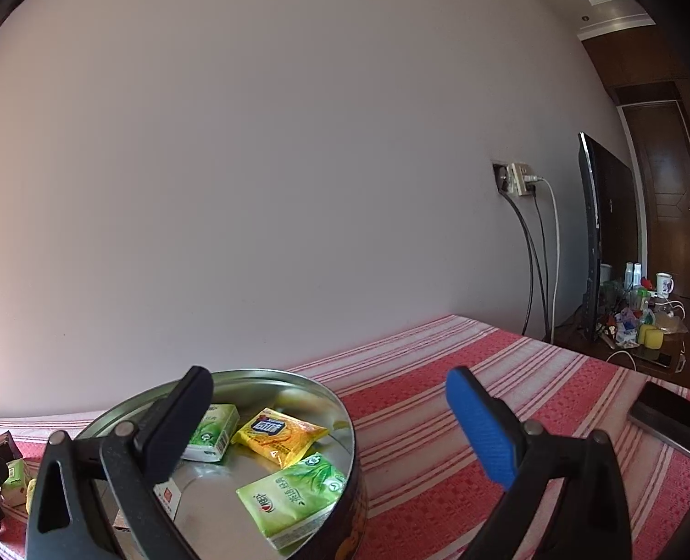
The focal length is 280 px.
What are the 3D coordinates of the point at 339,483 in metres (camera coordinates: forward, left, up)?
(0.150, 0.002, -0.134)

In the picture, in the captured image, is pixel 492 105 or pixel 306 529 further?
pixel 492 105

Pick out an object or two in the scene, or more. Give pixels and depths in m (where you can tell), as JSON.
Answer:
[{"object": "TV", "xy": [593, 232]}, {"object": "green pack", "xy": [295, 493], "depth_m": 0.142}, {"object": "cluttered side table", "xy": [635, 315]}, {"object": "tin", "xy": [348, 438]}]

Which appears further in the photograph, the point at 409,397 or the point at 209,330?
the point at 209,330

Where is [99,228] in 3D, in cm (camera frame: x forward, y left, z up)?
(28.5, 35.0, 7.8)

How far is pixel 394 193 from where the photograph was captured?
0.448 metres

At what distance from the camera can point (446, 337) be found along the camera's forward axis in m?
0.423

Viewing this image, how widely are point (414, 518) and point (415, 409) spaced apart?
0.134 m

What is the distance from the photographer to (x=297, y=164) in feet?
1.259

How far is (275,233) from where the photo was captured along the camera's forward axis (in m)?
0.385

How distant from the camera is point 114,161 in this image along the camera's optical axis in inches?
11.00

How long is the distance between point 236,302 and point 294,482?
27.4 cm

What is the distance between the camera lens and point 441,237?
49.4 cm

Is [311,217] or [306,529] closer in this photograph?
[306,529]

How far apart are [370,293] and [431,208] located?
19.0 centimetres

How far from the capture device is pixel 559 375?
24.3 cm

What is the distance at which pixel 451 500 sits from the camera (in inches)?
5.64

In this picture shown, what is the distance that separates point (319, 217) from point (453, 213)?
0.875 ft
